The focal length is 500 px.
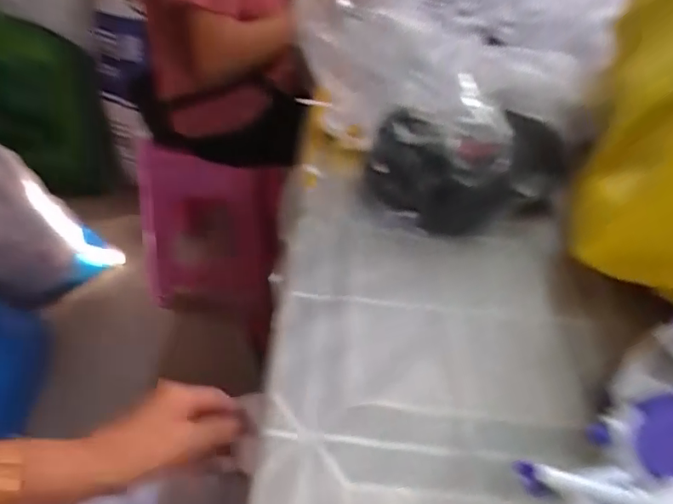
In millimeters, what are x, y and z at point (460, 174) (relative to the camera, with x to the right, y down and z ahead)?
(113, -71, 458)

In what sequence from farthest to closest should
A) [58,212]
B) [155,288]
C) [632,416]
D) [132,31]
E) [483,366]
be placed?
[155,288] > [58,212] > [132,31] > [483,366] > [632,416]

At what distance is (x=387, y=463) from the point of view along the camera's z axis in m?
0.34

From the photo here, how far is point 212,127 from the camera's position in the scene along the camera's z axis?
1.04 meters

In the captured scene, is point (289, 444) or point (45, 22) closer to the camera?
point (289, 444)

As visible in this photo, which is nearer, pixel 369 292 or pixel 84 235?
pixel 369 292

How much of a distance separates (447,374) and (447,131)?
0.22 m

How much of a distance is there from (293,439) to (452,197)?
0.26m

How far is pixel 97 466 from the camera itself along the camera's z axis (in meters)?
0.35

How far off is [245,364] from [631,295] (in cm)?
101.3

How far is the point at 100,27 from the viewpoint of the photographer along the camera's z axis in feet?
3.27

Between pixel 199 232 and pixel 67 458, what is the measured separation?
3.220 feet

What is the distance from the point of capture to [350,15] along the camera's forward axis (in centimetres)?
44.9

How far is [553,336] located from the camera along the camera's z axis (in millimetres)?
426

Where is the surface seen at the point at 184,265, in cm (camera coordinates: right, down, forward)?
(-38.5, 3.5, 125.2)

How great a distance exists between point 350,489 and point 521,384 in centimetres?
16.0

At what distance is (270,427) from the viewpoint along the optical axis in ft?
1.14

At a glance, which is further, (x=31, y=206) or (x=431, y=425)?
(x=31, y=206)

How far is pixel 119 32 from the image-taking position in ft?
3.41

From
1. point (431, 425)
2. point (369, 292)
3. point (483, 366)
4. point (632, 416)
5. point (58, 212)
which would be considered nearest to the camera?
point (632, 416)

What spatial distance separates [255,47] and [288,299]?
0.50 m

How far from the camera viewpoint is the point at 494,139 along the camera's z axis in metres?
0.46

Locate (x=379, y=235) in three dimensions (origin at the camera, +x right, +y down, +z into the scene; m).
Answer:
(0.042, -0.016, 0.494)
